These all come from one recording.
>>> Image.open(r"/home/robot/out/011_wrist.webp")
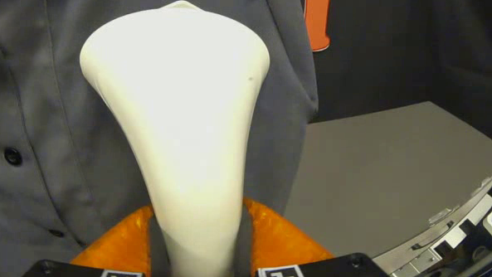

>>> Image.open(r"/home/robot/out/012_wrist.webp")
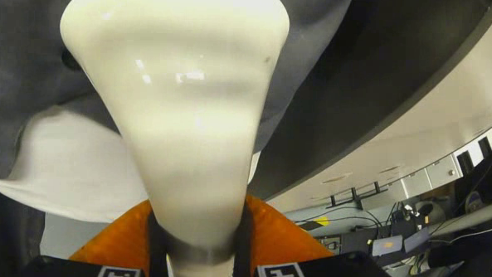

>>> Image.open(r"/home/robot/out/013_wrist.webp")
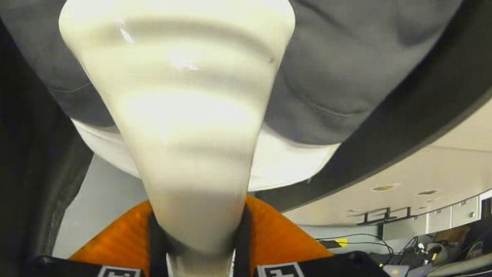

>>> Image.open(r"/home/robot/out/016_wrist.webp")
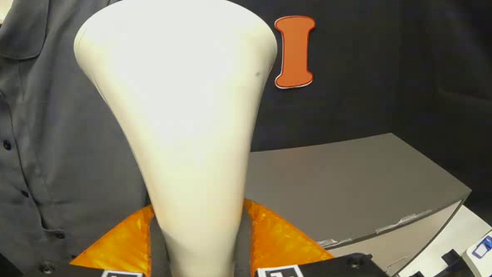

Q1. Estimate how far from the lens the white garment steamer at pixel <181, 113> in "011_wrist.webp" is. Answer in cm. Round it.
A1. 11 cm

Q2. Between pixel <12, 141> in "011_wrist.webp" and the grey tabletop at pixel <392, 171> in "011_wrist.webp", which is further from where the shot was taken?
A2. the grey tabletop at pixel <392, 171> in "011_wrist.webp"

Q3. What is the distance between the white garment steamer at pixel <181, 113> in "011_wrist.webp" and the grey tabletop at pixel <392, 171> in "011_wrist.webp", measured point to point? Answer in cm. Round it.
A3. 42 cm

